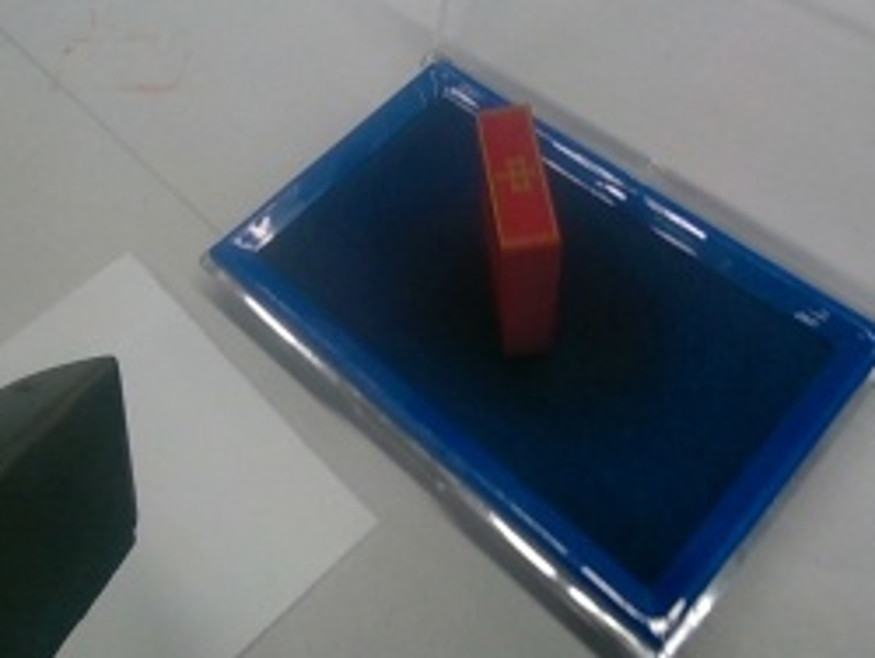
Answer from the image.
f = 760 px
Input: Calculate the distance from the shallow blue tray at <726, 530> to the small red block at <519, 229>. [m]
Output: about 0.071 m
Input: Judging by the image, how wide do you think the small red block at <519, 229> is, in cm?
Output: about 1.2 cm
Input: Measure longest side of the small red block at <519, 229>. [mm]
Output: about 50 mm
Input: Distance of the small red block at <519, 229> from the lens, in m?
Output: about 0.128 m
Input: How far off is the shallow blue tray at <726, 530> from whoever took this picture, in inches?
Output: about 5.7 in
